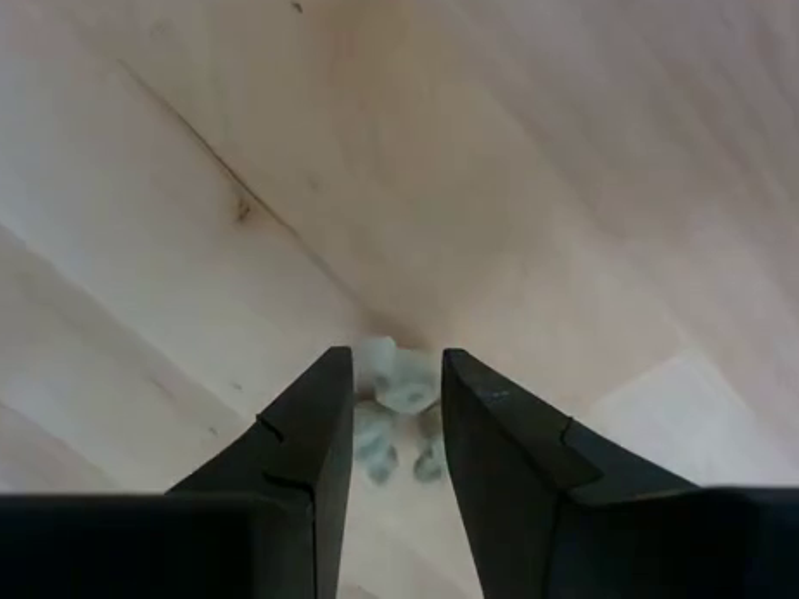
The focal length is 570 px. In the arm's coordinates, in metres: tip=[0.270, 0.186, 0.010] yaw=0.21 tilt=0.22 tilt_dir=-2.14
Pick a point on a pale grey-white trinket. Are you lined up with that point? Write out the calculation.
Pale grey-white trinket: pixel (398, 388)
Going straight down, the gripper lands at: (413, 345)
Offset right in the image ≈ -0.002 m
Offset up in the image ≈ -0.011 m
Image right, in the arm's axes = (cos(yaw), sin(yaw)) = (cos(0.21), sin(0.21)) = (0.978, 0.208)
Image up, in the arm's axes = (-sin(yaw), cos(yaw)) = (-0.208, 0.978)
Move = offset right · image right + offset up · image up = -0.002 · (0.978, 0.208) + (-0.011) · (-0.208, 0.978) = (0.000, -0.011) m
New position = tip + move = (0.270, 0.186) + (0.000, -0.011) = (0.270, 0.175) m
Length of the move = √(0.000² + (-0.011)²) = 0.011 m
Lined up (within 0.02 m)? 0.011 < 0.02, so yes
